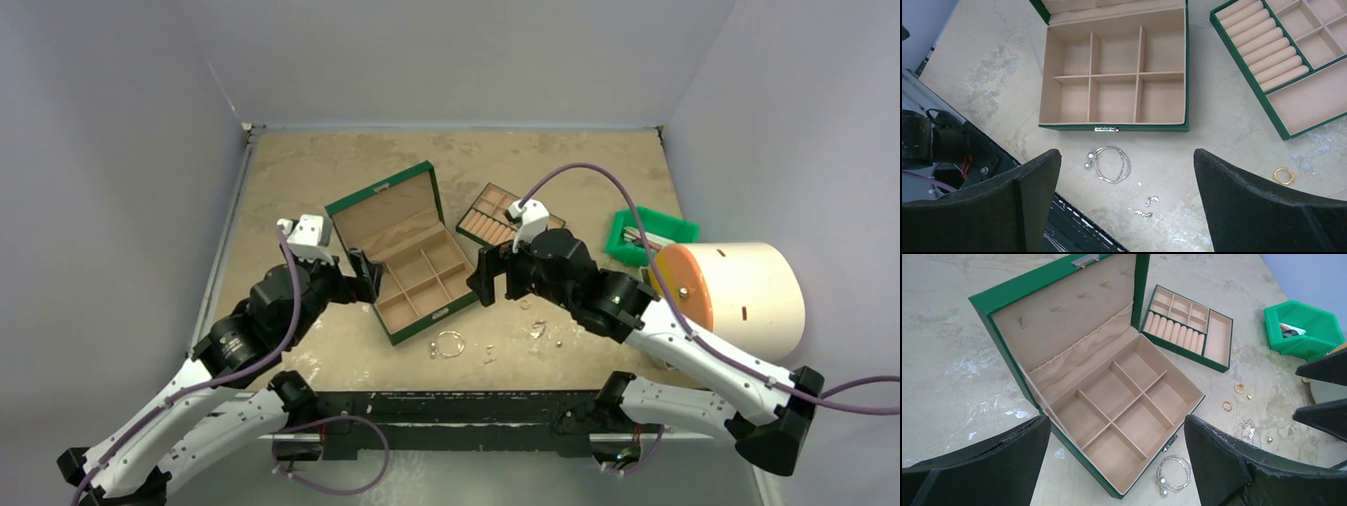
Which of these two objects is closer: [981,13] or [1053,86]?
[1053,86]

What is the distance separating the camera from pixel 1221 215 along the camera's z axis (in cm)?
10.6

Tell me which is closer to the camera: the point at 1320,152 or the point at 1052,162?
the point at 1052,162

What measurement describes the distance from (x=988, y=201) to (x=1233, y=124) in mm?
330

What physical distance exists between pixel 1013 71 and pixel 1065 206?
288mm

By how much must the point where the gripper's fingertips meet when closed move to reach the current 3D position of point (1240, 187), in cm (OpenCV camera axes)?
(4.5, 0.7, -6.2)

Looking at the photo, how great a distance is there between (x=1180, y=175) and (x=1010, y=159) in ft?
1.039

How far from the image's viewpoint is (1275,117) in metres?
0.305

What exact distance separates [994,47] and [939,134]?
20.9cm

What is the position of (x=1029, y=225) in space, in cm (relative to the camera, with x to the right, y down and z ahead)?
(-4.5, 4.4, 10.3)

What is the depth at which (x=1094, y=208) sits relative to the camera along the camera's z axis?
379 mm

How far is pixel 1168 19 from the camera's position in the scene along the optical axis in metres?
0.340

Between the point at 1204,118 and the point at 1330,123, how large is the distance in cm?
16.1

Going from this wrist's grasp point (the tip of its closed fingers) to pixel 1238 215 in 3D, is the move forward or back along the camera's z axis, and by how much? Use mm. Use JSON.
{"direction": "back", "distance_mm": 60}

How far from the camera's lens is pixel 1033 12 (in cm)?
46.3

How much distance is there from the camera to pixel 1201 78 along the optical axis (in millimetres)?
355

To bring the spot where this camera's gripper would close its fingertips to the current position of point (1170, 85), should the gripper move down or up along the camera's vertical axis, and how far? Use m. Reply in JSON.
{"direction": "up", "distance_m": 0.086}

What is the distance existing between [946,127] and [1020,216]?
1.648 feet

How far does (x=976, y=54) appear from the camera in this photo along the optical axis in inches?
19.44

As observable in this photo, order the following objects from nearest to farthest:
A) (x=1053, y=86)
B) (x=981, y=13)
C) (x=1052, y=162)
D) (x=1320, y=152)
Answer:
(x=1052, y=162), (x=1320, y=152), (x=1053, y=86), (x=981, y=13)

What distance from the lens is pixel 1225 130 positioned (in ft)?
1.105

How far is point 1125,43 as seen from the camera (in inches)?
15.38

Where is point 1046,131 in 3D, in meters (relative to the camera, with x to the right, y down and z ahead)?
(-0.153, 0.002, 0.422)

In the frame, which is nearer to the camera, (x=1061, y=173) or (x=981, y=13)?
(x=1061, y=173)

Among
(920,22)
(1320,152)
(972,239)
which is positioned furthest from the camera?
(920,22)

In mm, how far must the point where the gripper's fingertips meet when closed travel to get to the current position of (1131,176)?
226

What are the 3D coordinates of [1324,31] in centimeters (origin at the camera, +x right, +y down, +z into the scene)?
(26.5, -13.3, 30.5)
